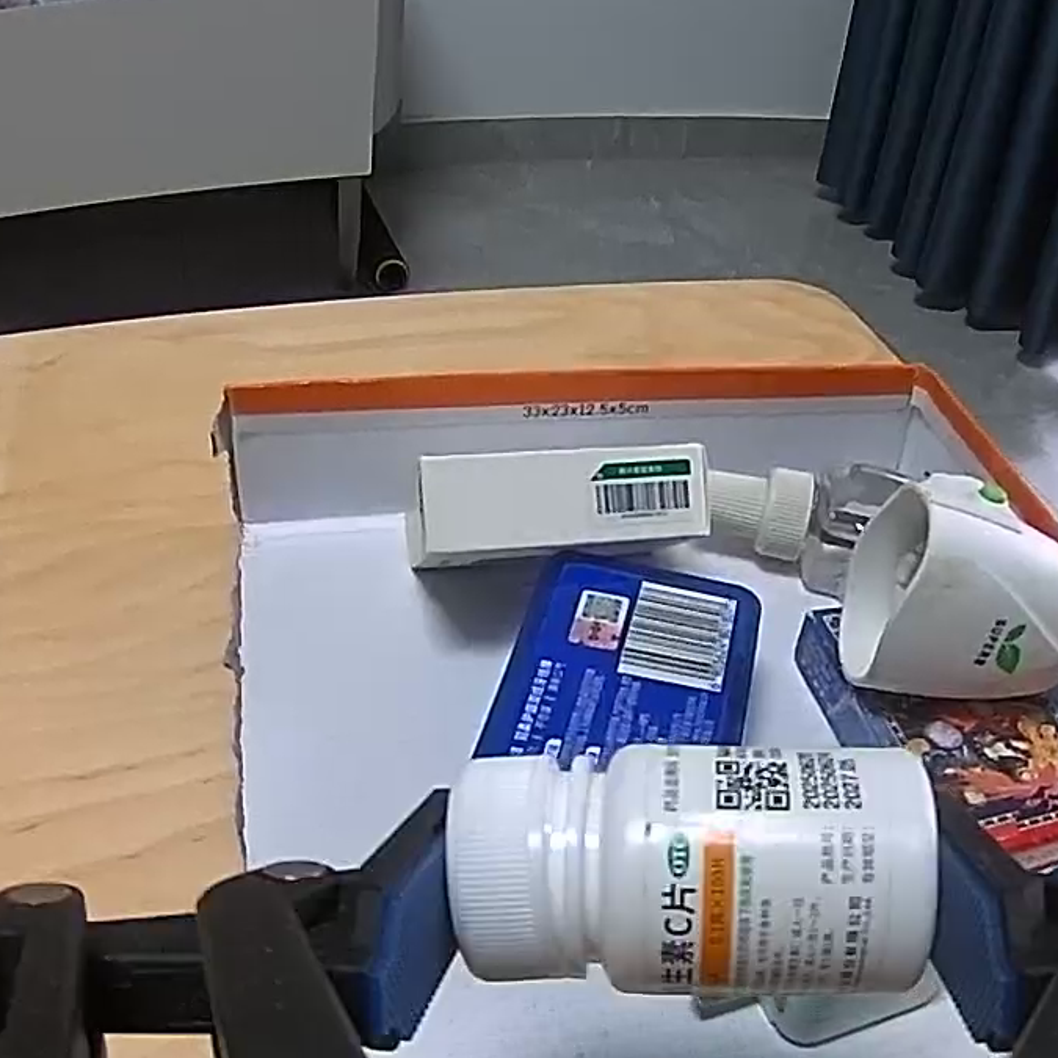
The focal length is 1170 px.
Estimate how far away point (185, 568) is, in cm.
32.9
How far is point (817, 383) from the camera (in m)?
0.374
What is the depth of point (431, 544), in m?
0.285
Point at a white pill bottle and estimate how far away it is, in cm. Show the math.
Location: (685, 869)
Endpoints: (446, 866), (935, 872)
Size in pixels = sqrt((935 - 446)**2 + (872 - 866)**2) = 489 px
Physical size ~ 5.5 cm
Depth = focal length * physical size / size in pixels = 1170 * 5.5 / 489 = 13.2 cm
